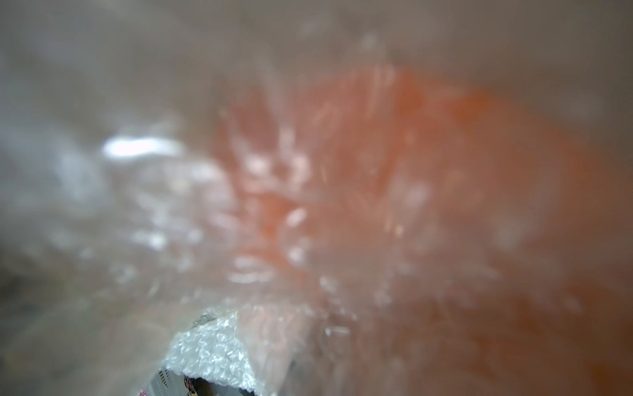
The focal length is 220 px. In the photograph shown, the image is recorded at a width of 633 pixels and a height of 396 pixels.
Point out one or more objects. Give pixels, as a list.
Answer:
- wrap (212, 353)

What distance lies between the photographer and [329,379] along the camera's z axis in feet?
0.20

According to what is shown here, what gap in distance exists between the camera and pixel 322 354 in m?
0.07

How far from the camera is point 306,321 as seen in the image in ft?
0.31
